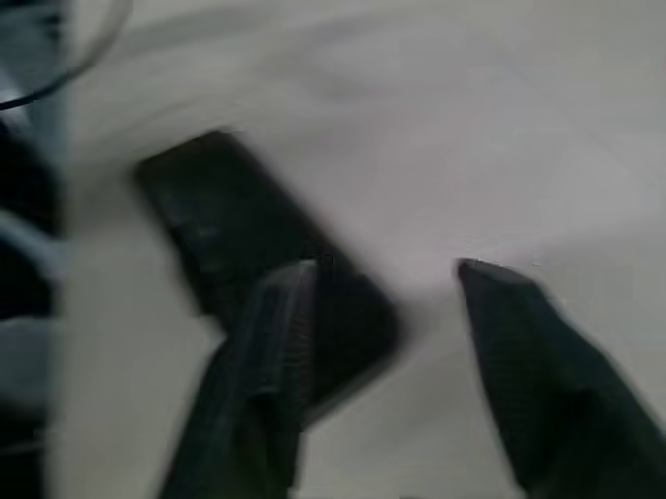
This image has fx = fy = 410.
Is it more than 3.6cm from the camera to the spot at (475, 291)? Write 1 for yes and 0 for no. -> 1
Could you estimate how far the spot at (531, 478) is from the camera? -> 6.9cm.
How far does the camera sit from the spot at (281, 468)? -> 6.8cm.
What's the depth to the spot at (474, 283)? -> 9.0cm.
